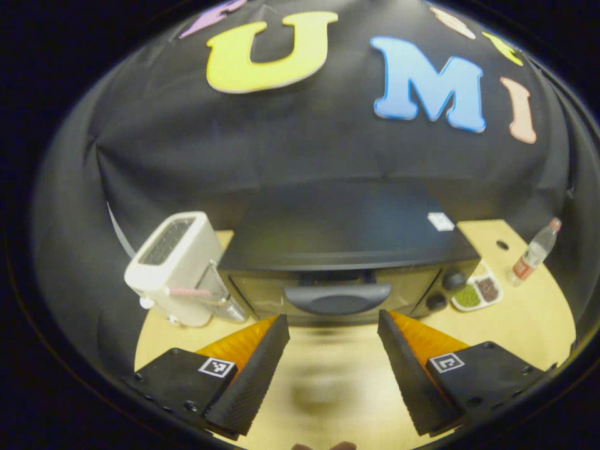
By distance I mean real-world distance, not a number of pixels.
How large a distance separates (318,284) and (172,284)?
0.246 metres

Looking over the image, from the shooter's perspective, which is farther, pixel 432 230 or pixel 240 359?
pixel 432 230

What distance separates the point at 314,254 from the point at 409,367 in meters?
0.151

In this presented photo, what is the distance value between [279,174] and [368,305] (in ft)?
1.487

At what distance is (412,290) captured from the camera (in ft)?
0.642

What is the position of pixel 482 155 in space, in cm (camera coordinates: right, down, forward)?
(55.6, -25.8, 39.2)

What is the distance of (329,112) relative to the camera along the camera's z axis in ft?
1.329

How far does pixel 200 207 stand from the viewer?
0.612 m

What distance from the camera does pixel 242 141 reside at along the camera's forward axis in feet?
1.526

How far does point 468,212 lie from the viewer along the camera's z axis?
0.532 m

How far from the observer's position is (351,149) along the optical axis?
1.513ft

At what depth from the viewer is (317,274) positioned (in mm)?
185

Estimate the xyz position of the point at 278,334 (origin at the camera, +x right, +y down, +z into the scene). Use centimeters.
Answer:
(-1.7, 8.1, 11.3)

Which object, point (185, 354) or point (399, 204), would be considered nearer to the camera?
point (185, 354)

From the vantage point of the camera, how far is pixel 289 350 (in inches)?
10.24

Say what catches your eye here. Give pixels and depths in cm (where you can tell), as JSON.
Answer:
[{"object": "clear plastic bottle", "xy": [532, 252]}, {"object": "pale wood-grain table", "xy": [527, 324]}, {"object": "small white sticker", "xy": [441, 221], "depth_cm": 21.6}, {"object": "glossy white toaster", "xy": [173, 269], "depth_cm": 27.6}, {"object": "electric oven", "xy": [339, 250], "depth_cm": 20.0}]

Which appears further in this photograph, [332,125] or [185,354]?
[332,125]

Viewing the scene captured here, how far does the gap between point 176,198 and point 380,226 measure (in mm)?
653
